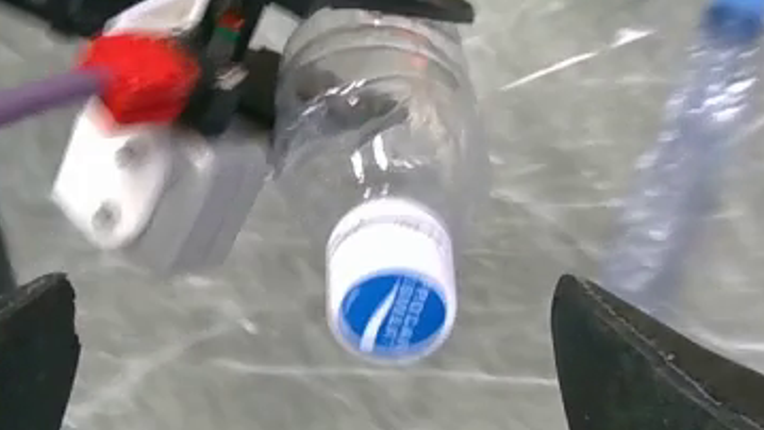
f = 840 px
Question: With the gripper at the image centre, which of its sides is more likely to bump the apparently bottle @ column 673, row 192, right or left?
Answer: right

Question: Suppose a robot drags the blue cap @ column 739, row 11 a little to the left. Relative to the image, is that toward the centre or away from the centre?
Answer: toward the centre

